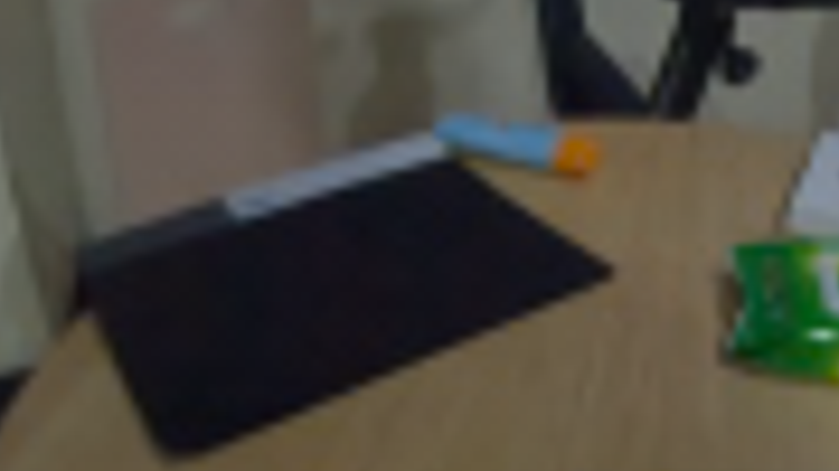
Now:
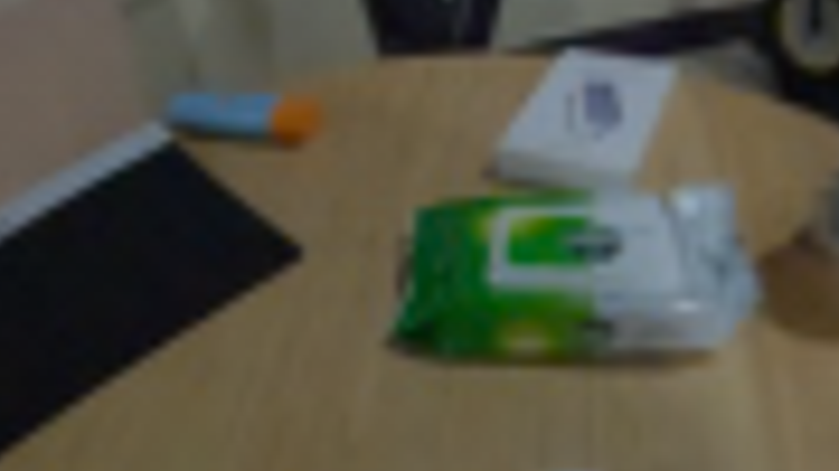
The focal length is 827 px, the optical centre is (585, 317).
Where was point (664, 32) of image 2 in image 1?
hidden
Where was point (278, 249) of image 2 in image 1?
[588, 266]
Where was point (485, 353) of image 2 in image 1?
[821, 375]
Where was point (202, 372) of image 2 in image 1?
[528, 364]
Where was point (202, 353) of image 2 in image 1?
[525, 347]
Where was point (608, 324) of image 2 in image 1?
out of view
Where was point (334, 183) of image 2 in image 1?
[627, 217]
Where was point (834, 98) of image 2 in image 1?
out of view
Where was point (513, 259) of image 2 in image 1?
out of view
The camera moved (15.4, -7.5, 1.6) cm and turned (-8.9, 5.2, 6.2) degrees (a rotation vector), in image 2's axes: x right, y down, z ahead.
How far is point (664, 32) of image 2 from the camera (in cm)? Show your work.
Same point in image 1: hidden, so can't triangulate
Depth: about 258.5 cm
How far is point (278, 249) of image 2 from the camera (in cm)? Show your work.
Same point in image 1: (588, 266)
Lens distortion: too large to triangulate
Depth: about 54.4 cm
